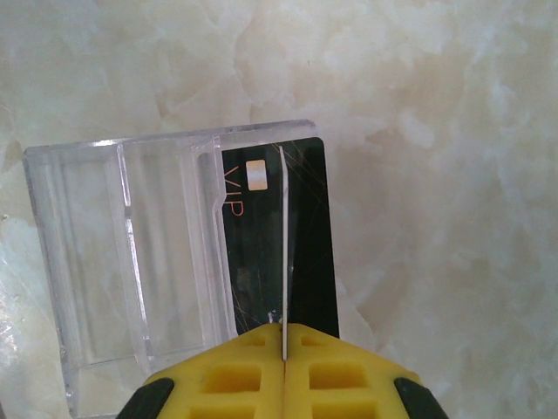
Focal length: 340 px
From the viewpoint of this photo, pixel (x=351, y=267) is 0.19 m away.
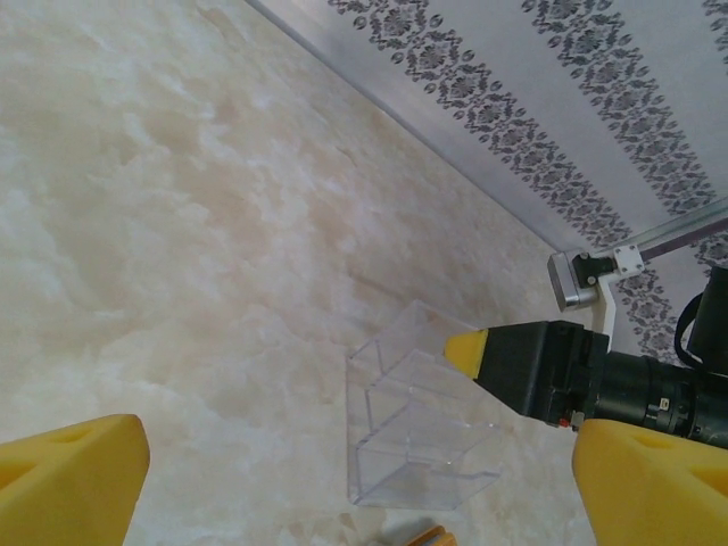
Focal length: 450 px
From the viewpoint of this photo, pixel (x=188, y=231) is 0.27 m away.
